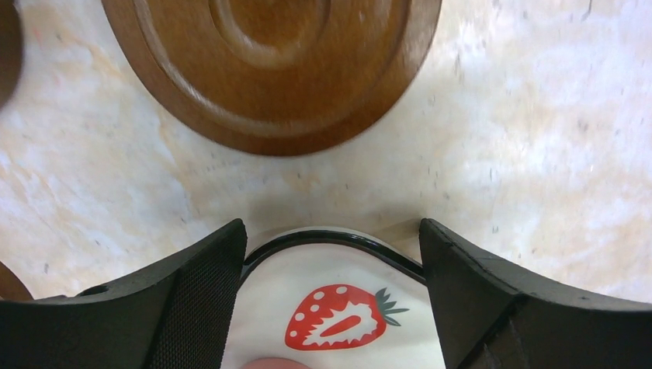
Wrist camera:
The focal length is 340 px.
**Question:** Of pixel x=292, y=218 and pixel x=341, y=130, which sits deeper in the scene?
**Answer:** Pixel x=292, y=218.

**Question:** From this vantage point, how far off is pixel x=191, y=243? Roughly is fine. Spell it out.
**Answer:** Seventeen centimetres.

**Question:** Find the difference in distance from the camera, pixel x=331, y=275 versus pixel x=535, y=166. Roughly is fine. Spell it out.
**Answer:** Three centimetres.

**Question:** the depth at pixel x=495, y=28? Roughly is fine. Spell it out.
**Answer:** Eleven centimetres.

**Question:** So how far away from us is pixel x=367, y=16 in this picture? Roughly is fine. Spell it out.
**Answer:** Eleven centimetres.

